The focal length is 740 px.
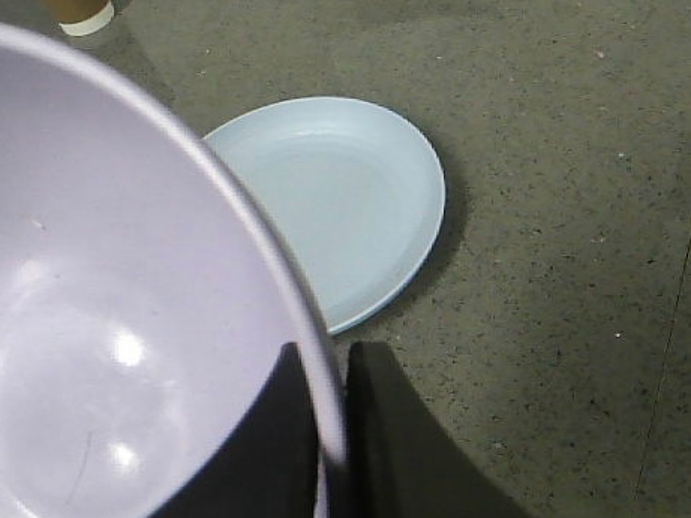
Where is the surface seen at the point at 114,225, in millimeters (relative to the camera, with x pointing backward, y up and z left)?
(-151, 7, 47)

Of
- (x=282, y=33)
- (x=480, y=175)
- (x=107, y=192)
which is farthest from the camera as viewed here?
(x=282, y=33)

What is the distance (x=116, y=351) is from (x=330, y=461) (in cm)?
8.1

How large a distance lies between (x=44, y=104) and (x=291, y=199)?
430 mm

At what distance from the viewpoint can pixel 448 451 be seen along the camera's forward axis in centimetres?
8.6

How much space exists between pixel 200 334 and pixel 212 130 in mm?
512

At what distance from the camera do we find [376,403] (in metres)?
0.096

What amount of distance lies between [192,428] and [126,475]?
0.061 ft

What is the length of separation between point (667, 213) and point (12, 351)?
0.438 m

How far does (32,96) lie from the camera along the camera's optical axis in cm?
12.8

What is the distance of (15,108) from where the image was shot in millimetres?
131

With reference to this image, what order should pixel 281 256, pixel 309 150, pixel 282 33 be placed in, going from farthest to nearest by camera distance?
1. pixel 282 33
2. pixel 309 150
3. pixel 281 256

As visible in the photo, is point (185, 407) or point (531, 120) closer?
point (185, 407)

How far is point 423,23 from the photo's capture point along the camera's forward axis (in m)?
0.669

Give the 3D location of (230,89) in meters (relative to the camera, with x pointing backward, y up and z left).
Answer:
(-0.672, 0.156, 0.106)

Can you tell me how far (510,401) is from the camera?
1.445 ft

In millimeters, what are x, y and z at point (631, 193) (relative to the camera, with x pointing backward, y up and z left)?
(-510, 45, -195)

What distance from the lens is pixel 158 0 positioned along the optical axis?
792 mm

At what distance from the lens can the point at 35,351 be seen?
0.541ft

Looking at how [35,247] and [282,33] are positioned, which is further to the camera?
[282,33]

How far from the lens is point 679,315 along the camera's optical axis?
450mm

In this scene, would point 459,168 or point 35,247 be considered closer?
point 35,247

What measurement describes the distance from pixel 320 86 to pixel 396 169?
0.469ft
